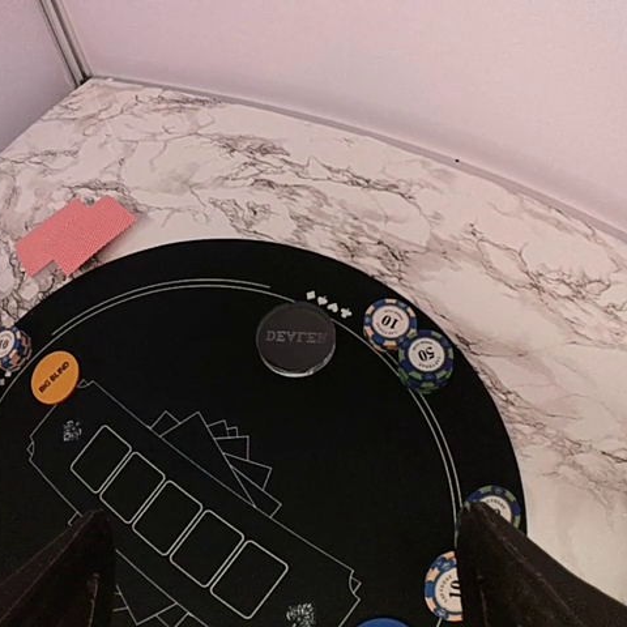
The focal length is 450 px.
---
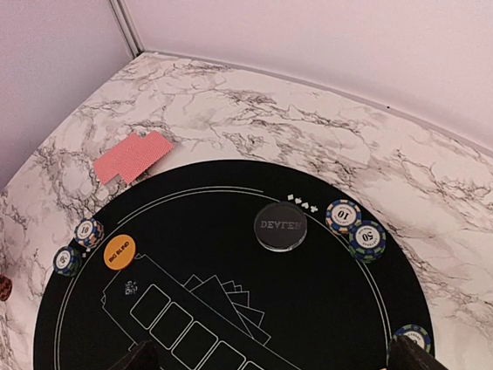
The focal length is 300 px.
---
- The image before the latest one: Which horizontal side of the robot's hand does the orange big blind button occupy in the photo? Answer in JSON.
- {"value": "left"}
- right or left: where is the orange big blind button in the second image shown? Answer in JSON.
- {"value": "left"}
